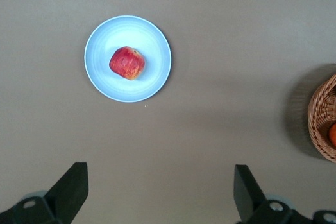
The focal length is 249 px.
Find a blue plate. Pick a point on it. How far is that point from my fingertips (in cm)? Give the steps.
Where the fingertips would meet: pixel (161, 179), depth ≈ 16.4 cm
Blue plate: pixel (101, 79), depth ≈ 58.9 cm
Forward = object depth − fingertip depth = 58.9 − 16.4 = 42.5 cm
Right of the fingertips ≈ -16.8 cm
Down from the fingertips ≈ -7.6 cm
Straight-line distance = √(forward² + right² + down²) = √(42.5² + (-16.8)² + (-7.6)²) = 46.3 cm
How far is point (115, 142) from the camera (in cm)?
62.9
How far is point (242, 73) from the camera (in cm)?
60.7
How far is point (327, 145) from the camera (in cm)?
60.2
